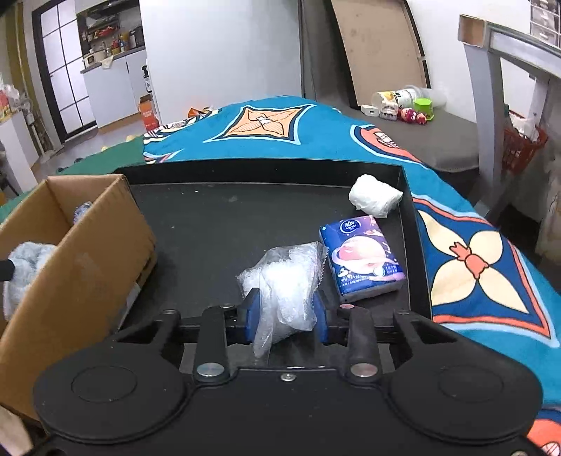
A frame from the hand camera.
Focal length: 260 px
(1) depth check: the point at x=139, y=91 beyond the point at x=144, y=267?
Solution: yes
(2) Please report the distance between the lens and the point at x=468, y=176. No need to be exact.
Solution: 406 mm
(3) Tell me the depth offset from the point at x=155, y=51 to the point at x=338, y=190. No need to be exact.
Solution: -817 mm
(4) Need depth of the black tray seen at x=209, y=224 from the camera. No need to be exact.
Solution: 267 mm
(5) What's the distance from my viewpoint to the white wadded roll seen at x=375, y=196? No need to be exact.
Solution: 235 mm
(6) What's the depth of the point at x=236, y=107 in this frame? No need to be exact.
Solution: 569 mm
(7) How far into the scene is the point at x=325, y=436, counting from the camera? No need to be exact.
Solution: 37 mm
